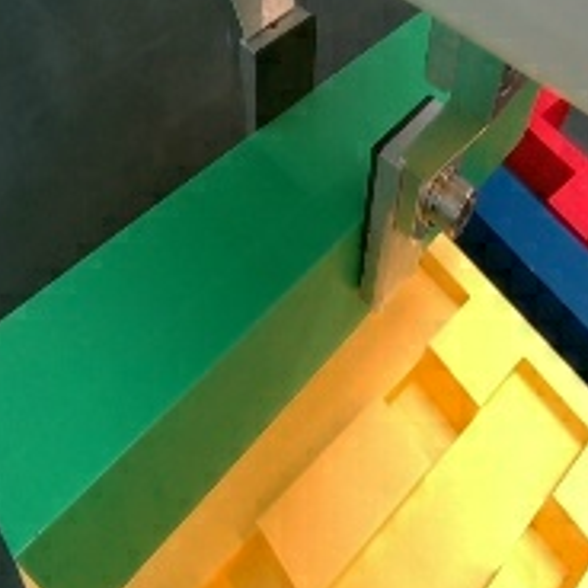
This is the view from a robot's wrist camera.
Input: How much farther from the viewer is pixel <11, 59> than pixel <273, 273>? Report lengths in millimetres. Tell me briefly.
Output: 166 mm behind.
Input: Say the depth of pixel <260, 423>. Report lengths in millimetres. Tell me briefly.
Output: Somewhere near 127 mm.
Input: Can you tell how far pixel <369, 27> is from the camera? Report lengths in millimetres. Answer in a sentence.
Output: I'd estimate 398 mm.
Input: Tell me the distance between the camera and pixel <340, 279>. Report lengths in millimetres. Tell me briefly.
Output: About 126 mm.
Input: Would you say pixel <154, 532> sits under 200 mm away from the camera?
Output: Yes.
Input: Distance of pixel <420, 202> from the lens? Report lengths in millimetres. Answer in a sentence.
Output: I'd estimate 106 mm.
